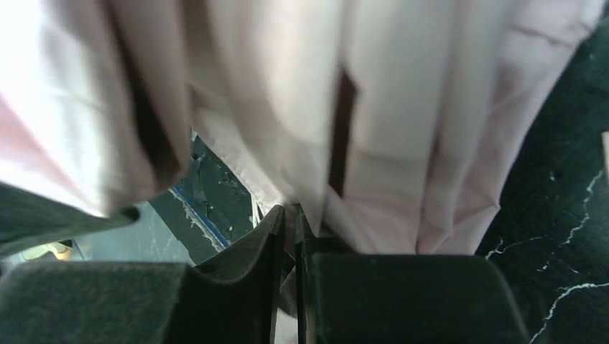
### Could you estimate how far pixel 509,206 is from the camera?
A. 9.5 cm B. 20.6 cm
A

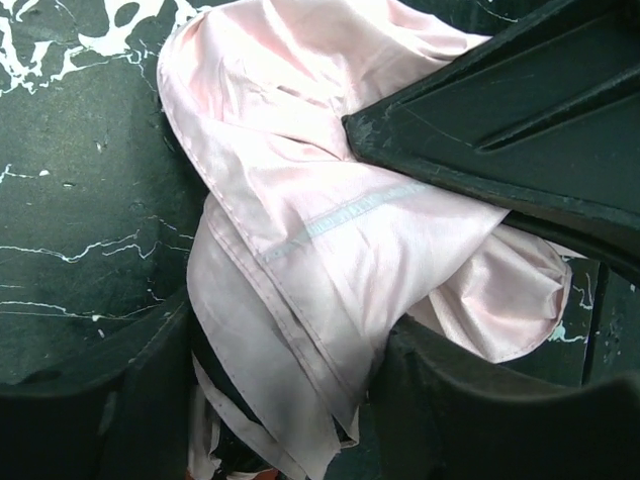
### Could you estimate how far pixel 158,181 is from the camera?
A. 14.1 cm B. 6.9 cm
A

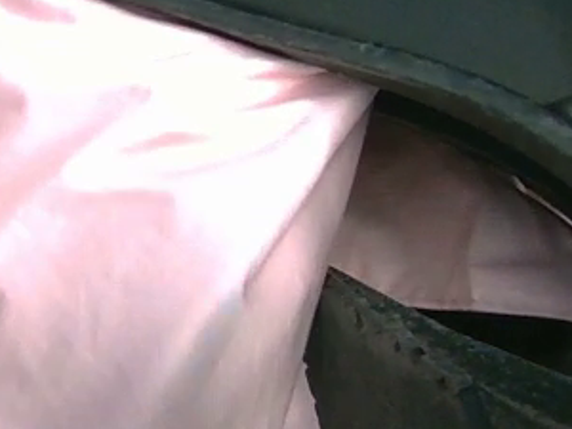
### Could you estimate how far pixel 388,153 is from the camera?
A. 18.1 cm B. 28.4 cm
A

